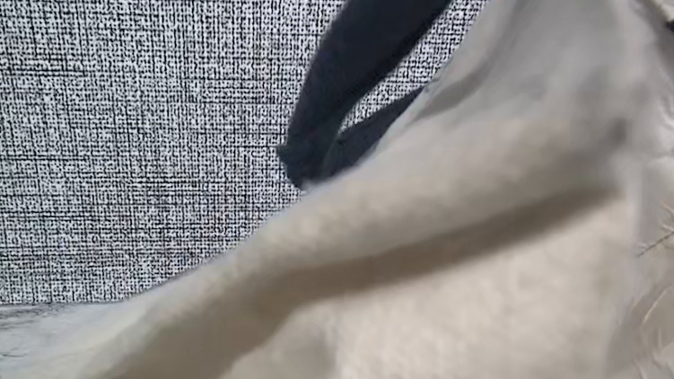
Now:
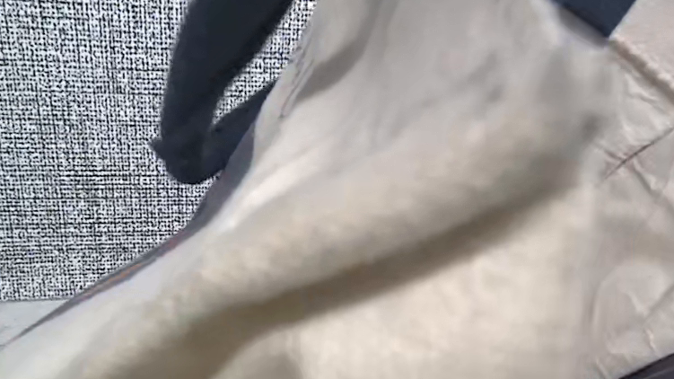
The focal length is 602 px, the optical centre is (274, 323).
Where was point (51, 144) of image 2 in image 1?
[125, 151]
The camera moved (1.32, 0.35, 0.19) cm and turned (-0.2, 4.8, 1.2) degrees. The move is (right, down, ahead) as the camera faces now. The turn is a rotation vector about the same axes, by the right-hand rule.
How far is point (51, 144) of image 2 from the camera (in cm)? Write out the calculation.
In image 1: (125, 151)
Lens distortion: small, but non-square pixels can throw off triangulation
Depth by eye ≈ 51.2 cm
